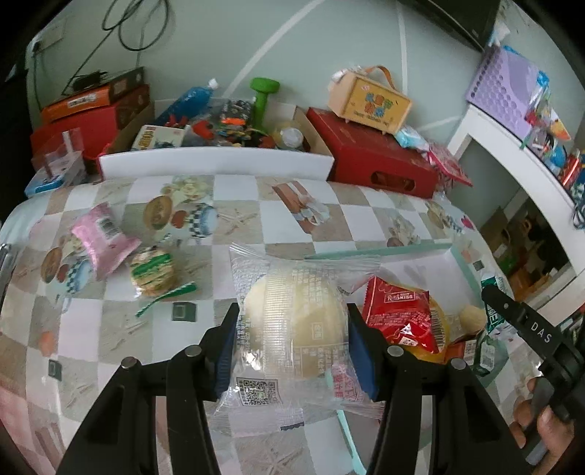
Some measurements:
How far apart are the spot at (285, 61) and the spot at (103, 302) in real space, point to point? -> approximately 63.1 cm
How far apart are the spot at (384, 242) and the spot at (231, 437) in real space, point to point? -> approximately 31.3 cm
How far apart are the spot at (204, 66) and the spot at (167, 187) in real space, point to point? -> approximately 41.0 cm
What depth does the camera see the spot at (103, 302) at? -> approximately 16.6 cm
